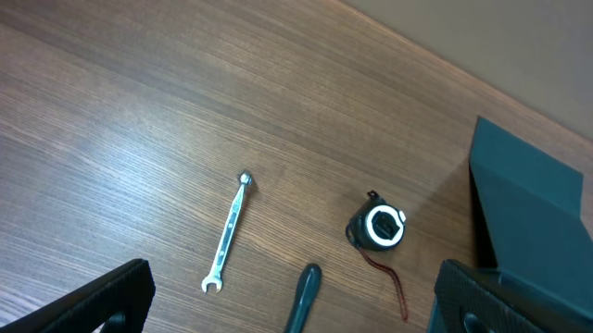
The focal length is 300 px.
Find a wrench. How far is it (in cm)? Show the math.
Pixel: (213, 278)
Edges: (212, 283), (250, 174)
Span in pixels = √((250 - 212)² + (283 - 174)²) = 115 px
Real span ≈ 12.0 cm
Depth = focal length · real span / span in pixels = 300 · 12.0 / 115 = 31.3 cm
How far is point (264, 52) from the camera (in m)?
0.398
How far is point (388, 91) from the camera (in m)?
0.428
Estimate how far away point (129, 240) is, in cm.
29.9
